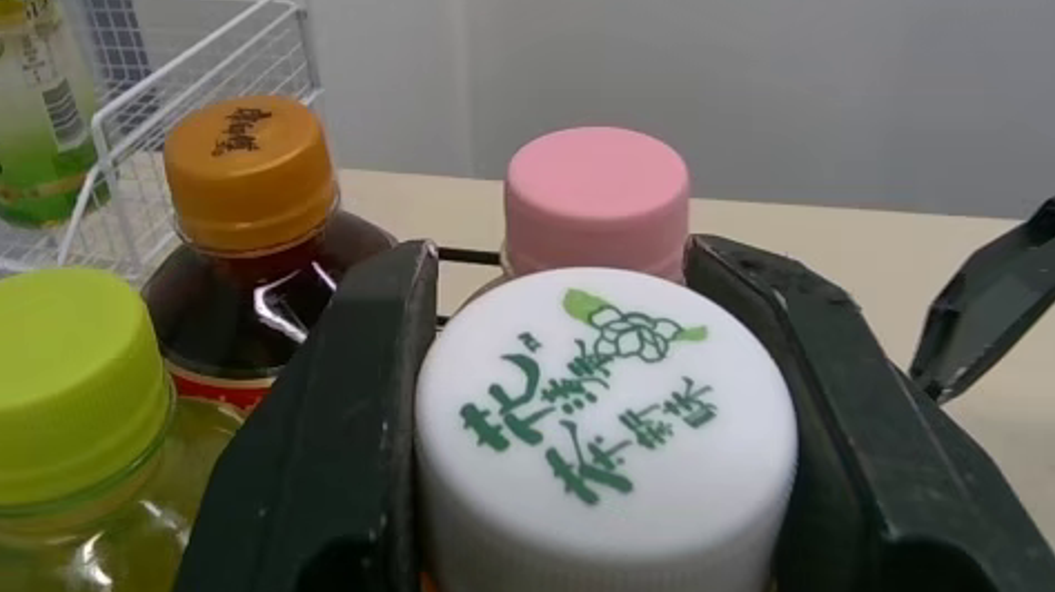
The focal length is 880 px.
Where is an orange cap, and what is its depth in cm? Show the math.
Position in the image: (245, 159)
Edges: (173, 194), (328, 155)
Size in the image = √((328 − 173)² + (194 − 155)²) = 160 px
Real size ≈ 3.0 cm
Depth = focal length × real size ÷ size in the image = 880 × 3.0 ÷ 160 = 16.5 cm
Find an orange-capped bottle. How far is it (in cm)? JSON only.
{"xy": [234, 301], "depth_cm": 16.8}
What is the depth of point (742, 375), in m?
0.071
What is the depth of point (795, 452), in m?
0.067
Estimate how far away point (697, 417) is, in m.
0.068
